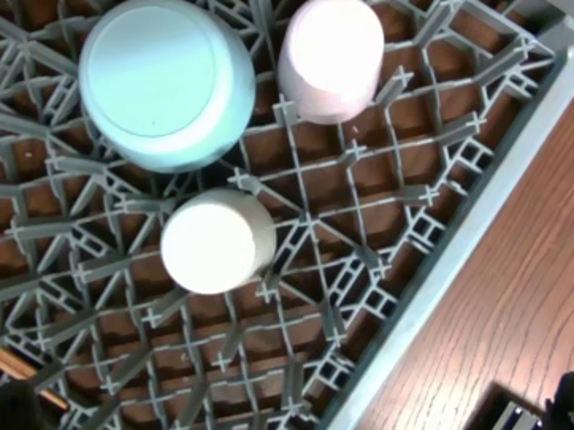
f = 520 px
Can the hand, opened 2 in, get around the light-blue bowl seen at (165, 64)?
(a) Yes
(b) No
(b) No
